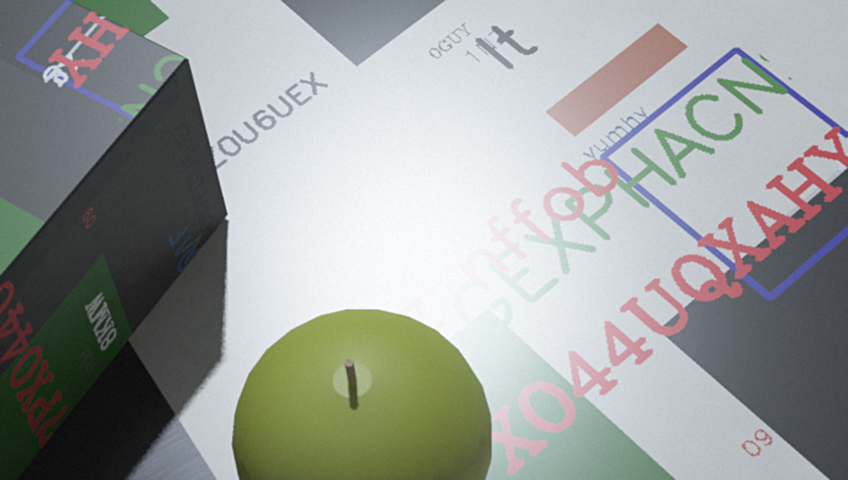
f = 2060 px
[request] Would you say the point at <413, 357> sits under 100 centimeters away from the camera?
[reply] yes
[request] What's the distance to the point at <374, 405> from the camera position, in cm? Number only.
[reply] 56.0
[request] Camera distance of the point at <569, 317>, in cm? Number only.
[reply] 65.0
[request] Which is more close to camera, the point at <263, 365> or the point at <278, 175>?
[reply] point at <263, 365>
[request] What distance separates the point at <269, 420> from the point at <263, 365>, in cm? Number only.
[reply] 2.0
